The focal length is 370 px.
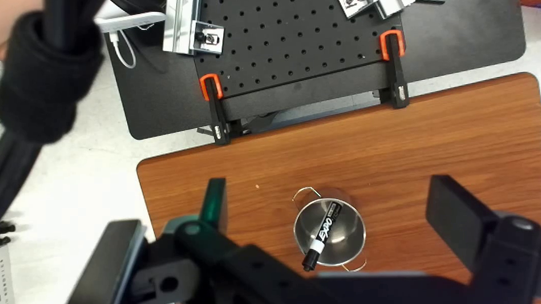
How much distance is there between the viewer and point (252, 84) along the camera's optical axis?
571 mm

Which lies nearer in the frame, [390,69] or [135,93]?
[390,69]

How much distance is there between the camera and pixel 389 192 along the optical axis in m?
0.55

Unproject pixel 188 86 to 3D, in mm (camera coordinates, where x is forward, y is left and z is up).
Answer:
(591, 131, 105)

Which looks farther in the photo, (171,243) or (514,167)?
(514,167)

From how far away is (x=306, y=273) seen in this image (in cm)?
59.2

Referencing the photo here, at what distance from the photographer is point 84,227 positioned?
1588 millimetres

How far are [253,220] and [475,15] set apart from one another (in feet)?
1.43

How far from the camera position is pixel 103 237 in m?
0.11

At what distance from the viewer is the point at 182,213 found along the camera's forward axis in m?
0.60

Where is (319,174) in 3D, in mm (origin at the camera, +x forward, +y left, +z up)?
(563, -75, -34)

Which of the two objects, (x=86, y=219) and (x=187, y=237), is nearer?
(x=187, y=237)

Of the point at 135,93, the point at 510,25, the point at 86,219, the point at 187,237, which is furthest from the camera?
the point at 86,219

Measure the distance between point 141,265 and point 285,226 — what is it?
0.49 m

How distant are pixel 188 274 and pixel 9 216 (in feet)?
6.23

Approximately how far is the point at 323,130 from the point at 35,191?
151.5cm

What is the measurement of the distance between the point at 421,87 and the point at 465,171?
0.660ft

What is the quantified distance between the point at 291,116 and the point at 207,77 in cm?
14.4

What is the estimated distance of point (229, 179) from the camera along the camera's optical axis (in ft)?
1.91

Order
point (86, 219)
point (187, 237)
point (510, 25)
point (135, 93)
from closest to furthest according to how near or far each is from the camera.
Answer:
point (187, 237) < point (510, 25) < point (135, 93) < point (86, 219)

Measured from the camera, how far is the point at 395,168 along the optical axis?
54.5cm

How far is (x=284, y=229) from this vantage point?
1.921 ft

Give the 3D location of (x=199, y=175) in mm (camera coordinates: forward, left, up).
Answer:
(589, 112, -38)
